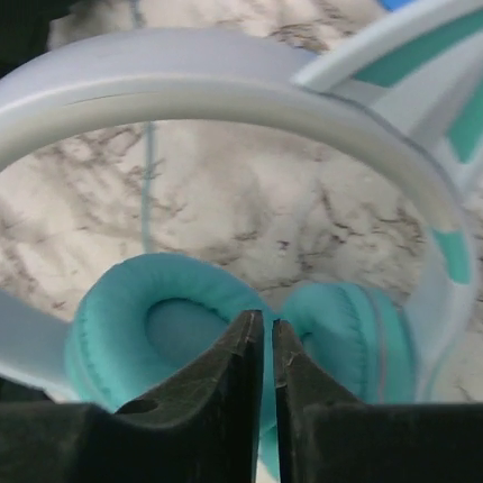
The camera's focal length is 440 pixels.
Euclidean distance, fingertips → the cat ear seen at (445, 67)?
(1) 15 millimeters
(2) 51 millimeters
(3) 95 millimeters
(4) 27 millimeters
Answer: 3
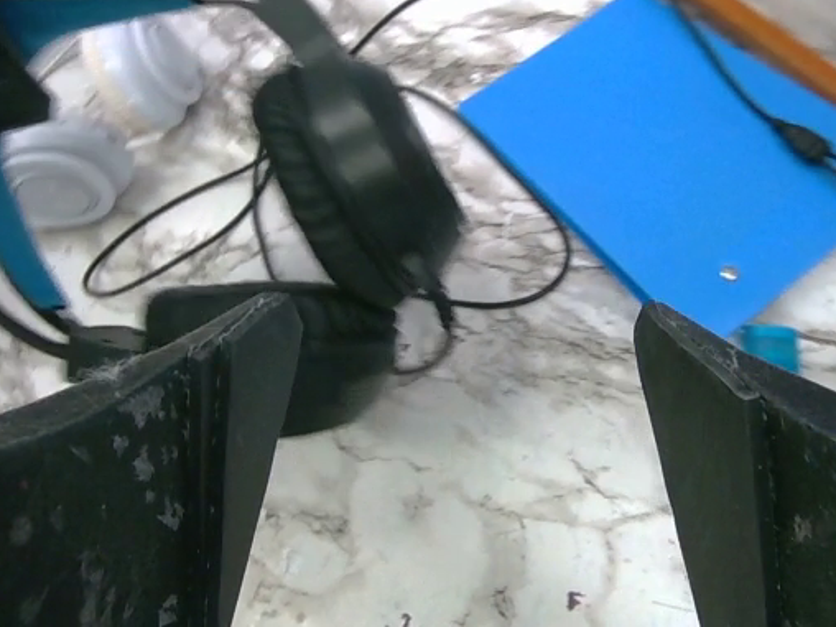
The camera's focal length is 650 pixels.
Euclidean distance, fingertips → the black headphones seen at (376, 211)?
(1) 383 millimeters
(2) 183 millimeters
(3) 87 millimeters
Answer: 3
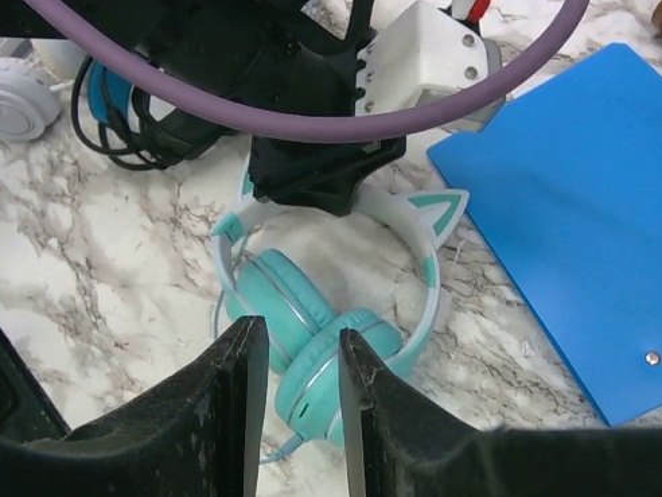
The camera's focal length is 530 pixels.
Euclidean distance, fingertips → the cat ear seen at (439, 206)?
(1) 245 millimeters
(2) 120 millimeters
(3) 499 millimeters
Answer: 1
